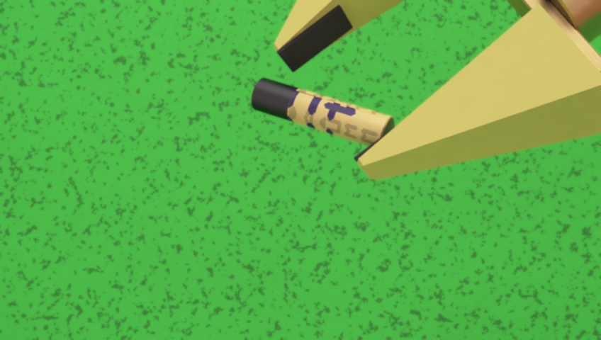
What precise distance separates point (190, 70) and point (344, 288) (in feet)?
0.445

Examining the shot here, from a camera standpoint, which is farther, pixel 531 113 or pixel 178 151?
pixel 178 151

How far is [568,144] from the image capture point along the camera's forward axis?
50.7cm

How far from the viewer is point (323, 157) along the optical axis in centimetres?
50.5

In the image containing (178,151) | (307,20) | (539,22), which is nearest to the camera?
(539,22)

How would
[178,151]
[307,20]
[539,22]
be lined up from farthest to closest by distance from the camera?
1. [178,151]
2. [307,20]
3. [539,22]

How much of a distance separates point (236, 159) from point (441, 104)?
239 millimetres

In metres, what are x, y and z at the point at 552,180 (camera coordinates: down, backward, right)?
(0.005, -0.504, 0.127)

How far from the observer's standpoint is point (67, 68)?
51.1 cm

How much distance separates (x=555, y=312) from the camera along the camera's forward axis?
49.6cm

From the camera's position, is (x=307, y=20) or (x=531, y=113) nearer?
(x=531, y=113)

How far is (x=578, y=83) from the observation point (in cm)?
26.2

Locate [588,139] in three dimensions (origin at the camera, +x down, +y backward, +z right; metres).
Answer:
(-0.015, -0.507, 0.146)

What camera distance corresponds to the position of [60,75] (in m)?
0.510

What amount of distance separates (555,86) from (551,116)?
13 mm

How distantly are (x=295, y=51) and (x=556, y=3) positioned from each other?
0.260 ft

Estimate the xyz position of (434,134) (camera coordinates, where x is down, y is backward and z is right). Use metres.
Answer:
(-0.010, -0.278, 0.037)

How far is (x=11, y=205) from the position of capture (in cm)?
50.2

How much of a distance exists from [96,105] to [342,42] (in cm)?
13.0

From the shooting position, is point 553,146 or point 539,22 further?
point 553,146

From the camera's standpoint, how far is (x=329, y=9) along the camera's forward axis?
0.991 ft

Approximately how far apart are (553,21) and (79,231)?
0.992 ft

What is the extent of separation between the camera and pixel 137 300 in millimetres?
496
